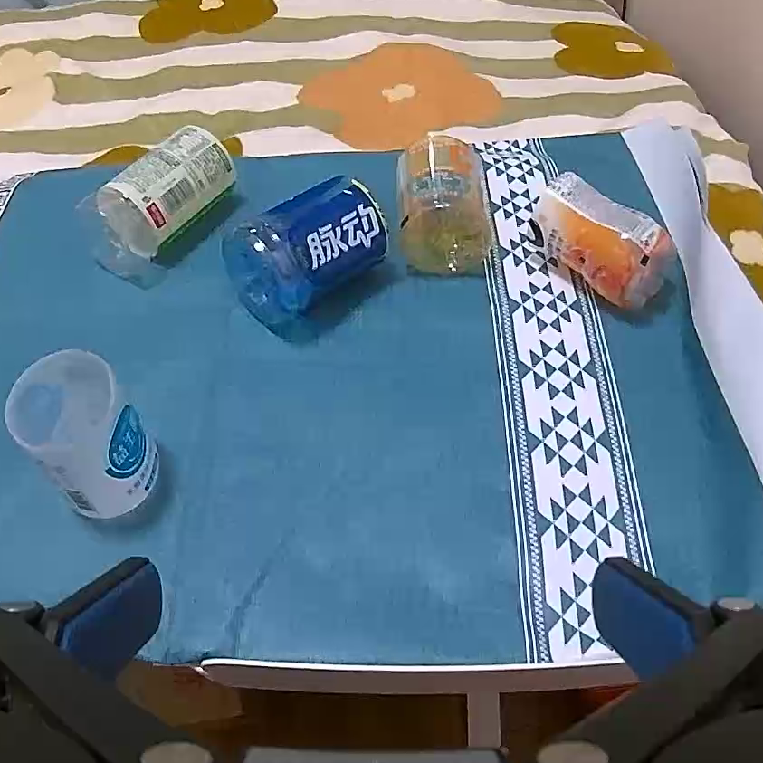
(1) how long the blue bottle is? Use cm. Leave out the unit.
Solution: 10.2
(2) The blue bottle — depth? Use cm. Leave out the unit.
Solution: 37.6
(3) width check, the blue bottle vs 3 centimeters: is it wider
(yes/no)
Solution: Yes
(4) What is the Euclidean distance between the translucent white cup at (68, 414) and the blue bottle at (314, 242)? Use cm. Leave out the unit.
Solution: 16.6
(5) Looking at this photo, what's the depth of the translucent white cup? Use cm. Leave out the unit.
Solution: 32.0
